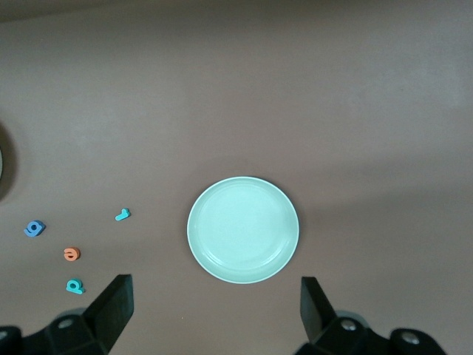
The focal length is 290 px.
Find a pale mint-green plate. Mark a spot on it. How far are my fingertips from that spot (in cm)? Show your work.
Where the fingertips would meet: pixel (219, 282), depth ≈ 16.4 cm
Pale mint-green plate: pixel (242, 223), depth ≈ 52.6 cm
Ahead = object depth - fingertip depth = 52.6 - 16.4 = 36.2 cm
Right of the fingertips ≈ 1.8 cm
Down from the fingertips ≈ 2.3 cm
Straight-line distance = sqrt(ahead^2 + right^2 + down^2) = sqrt(36.2^2 + 1.8^2 + 2.3^2) = 36.3 cm
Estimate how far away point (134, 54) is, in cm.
48.9
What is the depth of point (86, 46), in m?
0.488
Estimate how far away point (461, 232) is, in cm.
52.4
